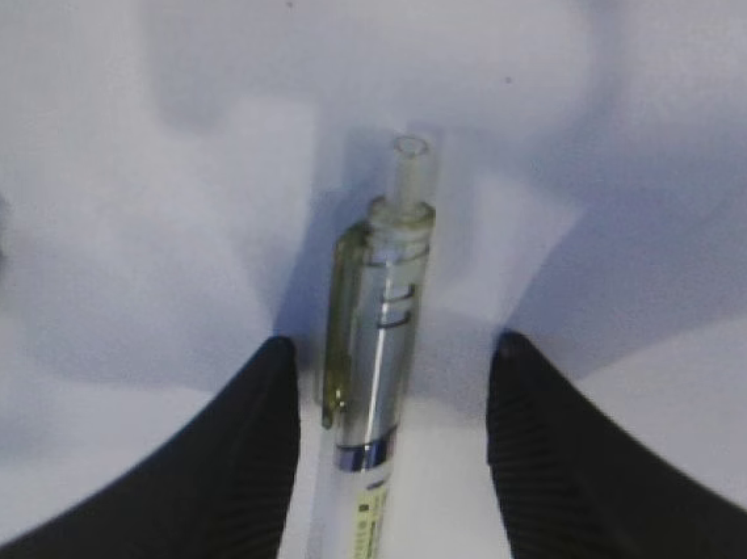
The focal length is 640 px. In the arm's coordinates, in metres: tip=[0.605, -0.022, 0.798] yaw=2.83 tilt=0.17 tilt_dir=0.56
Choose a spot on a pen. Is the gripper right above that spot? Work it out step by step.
Pen: at (374, 349)
Spot straight below the gripper: (391, 353)
Gap right in the image ≈ -0.002 m
Gap up in the image ≈ 0.009 m
Image right, in the arm's axes = (cos(yaw), sin(yaw)) = (cos(2.83), sin(2.83)) = (-0.952, 0.307)
Image up, in the arm's axes = (-sin(yaw), cos(yaw)) = (-0.307, -0.952)
Move = gap right * image right + gap up * image up = -0.002 * (-0.952, 0.307) + 0.009 * (-0.307, -0.952) = (-0.001, -0.009) m
New position = tip + move = (0.605, -0.022) + (-0.001, -0.009) = (0.604, -0.031) m
Length of the move = sqrt((-0.001)^2 + (-0.009)^2) = 0.009 m
Lined up (within 0.02 m)? 0.009 < 0.02, so yes
